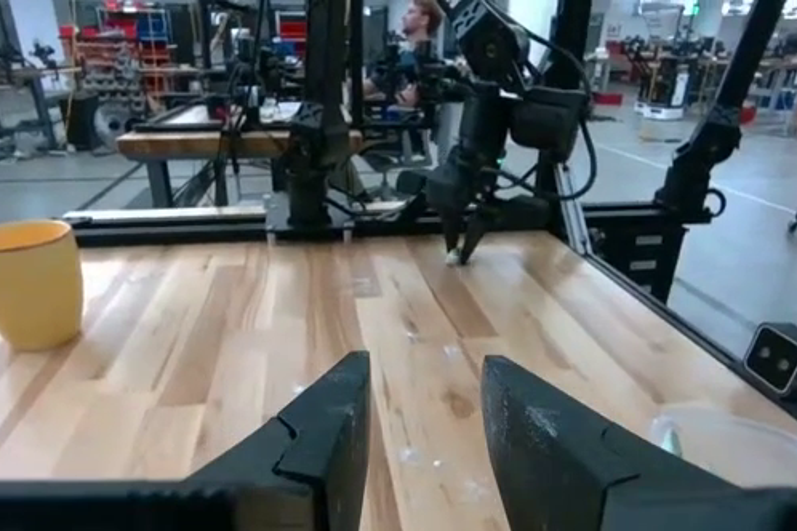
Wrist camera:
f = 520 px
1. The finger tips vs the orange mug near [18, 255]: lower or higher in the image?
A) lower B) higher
A
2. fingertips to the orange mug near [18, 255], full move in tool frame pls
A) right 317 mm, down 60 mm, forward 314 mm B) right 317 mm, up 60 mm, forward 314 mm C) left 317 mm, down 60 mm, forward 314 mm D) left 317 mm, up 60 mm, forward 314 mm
C
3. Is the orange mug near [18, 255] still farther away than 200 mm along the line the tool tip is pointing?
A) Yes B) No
A
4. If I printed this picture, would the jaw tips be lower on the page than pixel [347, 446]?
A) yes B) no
B
